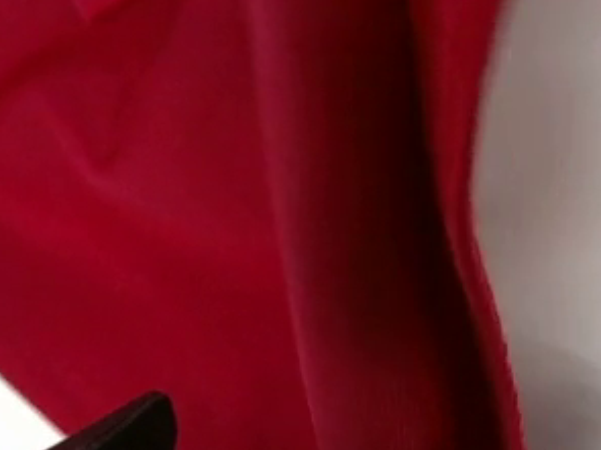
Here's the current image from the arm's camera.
1. Is the point at (41, 72) more remote from the camera than the point at (371, 400)? Write 1 for yes and 0 for no.
1
2. Determine whether the point at (573, 396) or the point at (82, 188) is closer to the camera.
The point at (573, 396)
3. Find the depth of the point at (62, 222).
Approximately 21.7 cm
